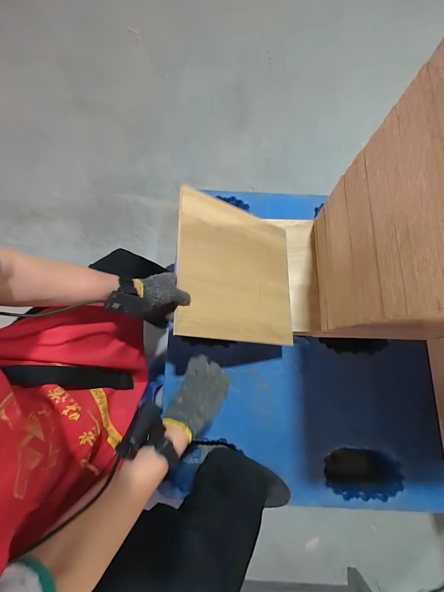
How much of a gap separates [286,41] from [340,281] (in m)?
0.942

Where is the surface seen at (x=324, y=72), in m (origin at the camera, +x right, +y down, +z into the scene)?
(0.405, -0.888, 1.120)

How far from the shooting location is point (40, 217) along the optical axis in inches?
45.07

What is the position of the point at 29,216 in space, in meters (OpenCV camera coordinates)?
(-0.787, -0.323, 1.153)

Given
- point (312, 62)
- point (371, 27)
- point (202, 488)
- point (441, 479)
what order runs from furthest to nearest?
point (312, 62) → point (371, 27) → point (441, 479) → point (202, 488)

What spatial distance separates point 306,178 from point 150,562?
130.0cm

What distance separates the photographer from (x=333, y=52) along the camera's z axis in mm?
1036

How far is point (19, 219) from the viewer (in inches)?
45.22

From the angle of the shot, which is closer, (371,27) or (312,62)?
(371,27)

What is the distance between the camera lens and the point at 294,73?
1.160m

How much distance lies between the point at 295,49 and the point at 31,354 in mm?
1307

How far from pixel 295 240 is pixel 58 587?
85.6 cm

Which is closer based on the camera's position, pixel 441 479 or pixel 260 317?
pixel 260 317

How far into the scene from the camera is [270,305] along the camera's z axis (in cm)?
76.7

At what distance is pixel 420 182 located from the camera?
1.389 ft

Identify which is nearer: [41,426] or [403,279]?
[41,426]

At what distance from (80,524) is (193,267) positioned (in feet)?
1.555

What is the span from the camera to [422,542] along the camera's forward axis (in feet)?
2.866

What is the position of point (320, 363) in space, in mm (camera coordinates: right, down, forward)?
(315, 214, 902)

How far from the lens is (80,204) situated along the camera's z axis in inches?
44.16

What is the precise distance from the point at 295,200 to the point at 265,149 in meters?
0.331

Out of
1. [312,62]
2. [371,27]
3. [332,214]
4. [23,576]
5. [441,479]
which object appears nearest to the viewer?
[23,576]

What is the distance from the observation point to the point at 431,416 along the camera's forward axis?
0.904m
